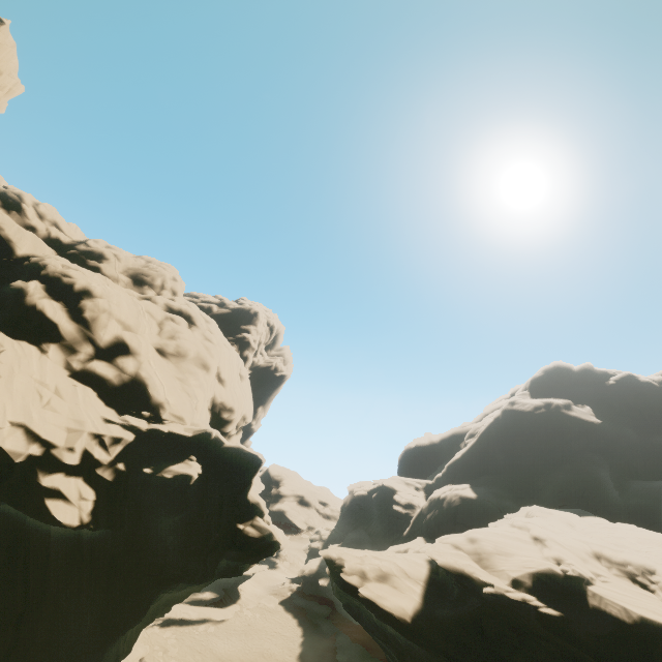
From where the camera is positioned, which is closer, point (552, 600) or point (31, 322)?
point (552, 600)

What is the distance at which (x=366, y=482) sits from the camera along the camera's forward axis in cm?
7156

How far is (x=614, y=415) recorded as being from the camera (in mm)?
55875

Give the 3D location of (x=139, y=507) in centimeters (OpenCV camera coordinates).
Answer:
(-982, 902, 1694)

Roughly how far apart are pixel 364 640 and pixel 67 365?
147 ft

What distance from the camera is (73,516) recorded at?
47.1 ft

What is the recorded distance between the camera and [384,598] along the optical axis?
22.0 m

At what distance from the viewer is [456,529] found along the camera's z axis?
4416 centimetres

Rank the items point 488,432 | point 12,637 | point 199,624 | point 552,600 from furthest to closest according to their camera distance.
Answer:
point 488,432 > point 199,624 > point 552,600 > point 12,637

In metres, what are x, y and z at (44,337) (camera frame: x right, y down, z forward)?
(-18.48, 0.43, 21.39)

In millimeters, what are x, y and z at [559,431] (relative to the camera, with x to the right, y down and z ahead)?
(35142, 15539, 51000)

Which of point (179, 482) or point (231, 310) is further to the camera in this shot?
point (231, 310)

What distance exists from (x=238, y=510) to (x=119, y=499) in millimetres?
6228

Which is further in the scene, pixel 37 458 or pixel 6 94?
pixel 6 94

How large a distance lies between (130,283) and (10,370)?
20647 mm

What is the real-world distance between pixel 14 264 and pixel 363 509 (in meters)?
64.4

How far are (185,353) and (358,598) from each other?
22633 mm

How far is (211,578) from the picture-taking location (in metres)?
18.1

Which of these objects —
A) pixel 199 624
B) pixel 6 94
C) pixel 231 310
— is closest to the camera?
pixel 6 94

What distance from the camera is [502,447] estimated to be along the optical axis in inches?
2180

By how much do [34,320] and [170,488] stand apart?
1534cm

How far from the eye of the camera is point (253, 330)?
185 feet

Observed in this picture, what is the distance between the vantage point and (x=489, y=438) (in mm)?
58594
